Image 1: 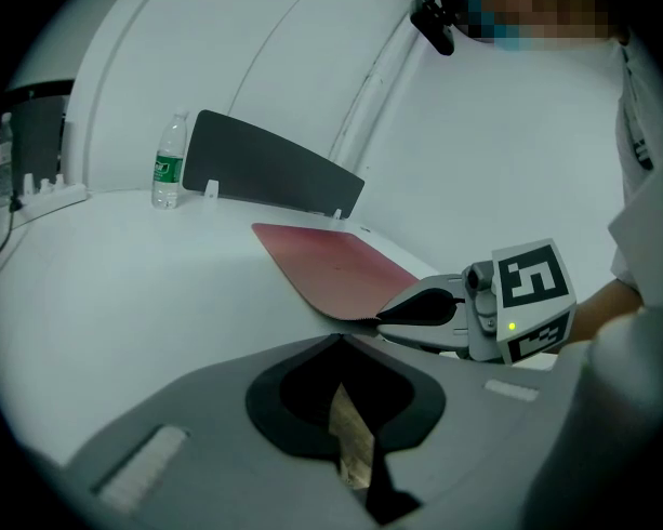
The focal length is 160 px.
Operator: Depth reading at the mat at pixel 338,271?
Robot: 36.4 cm
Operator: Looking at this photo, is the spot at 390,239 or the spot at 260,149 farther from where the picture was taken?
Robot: the spot at 390,239
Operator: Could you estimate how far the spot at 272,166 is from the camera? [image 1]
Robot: 50.0 cm
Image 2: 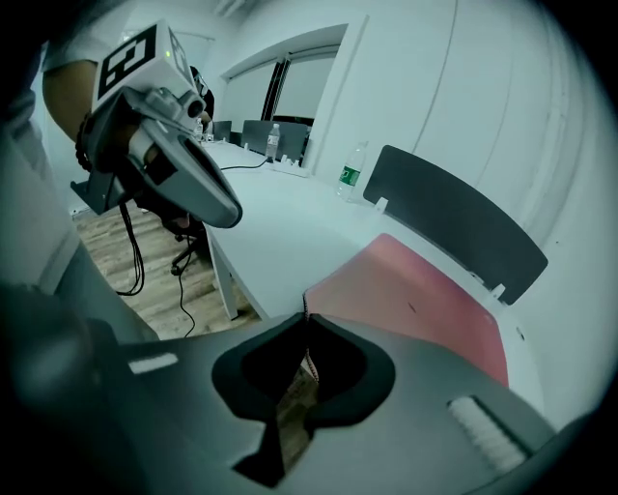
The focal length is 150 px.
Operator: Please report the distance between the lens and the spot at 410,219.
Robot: 49.1 cm
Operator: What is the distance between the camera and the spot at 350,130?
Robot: 62.0 cm
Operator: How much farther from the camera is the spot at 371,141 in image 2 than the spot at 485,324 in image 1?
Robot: 47.6 cm
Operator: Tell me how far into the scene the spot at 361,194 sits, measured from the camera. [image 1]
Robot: 106.0 cm
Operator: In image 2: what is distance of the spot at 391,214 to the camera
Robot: 53.7 cm
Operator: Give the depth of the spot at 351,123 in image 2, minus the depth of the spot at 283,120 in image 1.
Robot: 8.9 cm
